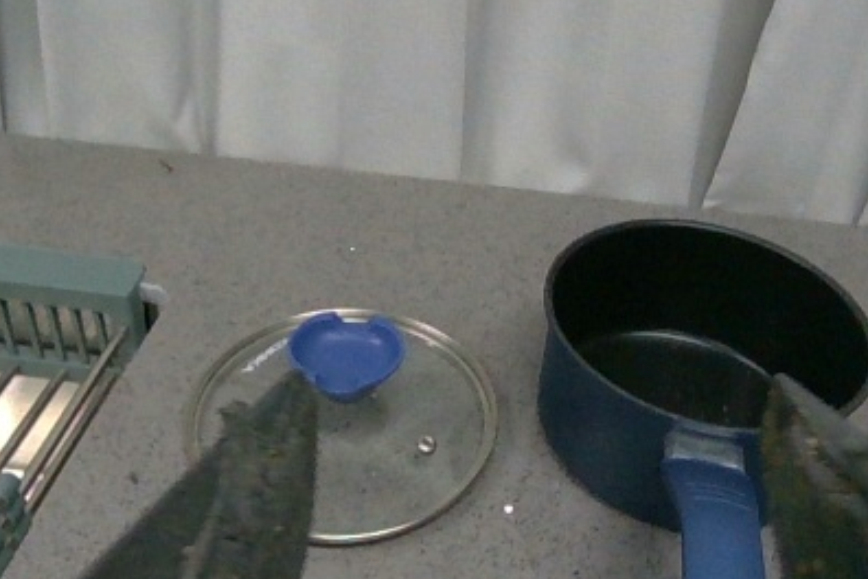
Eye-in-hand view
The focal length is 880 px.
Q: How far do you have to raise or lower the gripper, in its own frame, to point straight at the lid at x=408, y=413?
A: 26.8 cm down
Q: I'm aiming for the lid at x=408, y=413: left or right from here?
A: left
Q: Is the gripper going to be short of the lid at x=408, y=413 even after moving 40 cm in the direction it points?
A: No
